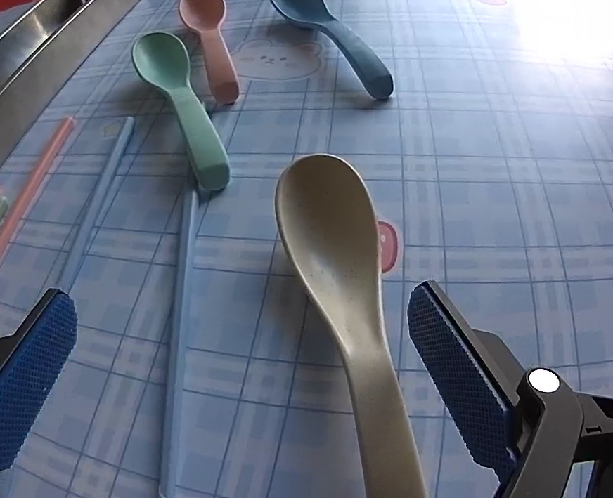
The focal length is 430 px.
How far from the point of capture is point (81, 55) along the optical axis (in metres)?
0.284

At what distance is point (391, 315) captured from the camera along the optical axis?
0.153 m

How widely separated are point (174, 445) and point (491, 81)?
23.6 cm

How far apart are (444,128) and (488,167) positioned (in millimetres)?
32

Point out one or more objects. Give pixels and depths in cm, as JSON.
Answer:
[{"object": "beige spoon", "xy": [337, 274], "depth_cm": 15.1}, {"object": "blue chopstick", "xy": [179, 330], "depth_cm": 15.1}]

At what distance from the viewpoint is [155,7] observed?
33.5 cm

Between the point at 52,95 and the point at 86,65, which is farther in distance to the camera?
the point at 86,65

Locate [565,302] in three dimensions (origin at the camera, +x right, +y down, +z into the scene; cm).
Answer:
(9.9, 2.4, 14.5)

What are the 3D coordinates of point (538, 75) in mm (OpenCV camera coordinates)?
(145, -96, 221)

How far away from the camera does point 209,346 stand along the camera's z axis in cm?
15.2

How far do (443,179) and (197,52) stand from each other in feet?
0.637

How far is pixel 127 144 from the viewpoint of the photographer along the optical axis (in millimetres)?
222

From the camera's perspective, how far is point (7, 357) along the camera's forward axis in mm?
73

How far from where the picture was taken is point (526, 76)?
8.72 inches

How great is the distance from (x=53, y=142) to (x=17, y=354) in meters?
0.194

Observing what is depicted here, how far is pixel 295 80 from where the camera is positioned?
0.784 feet

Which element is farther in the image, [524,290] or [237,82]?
[237,82]
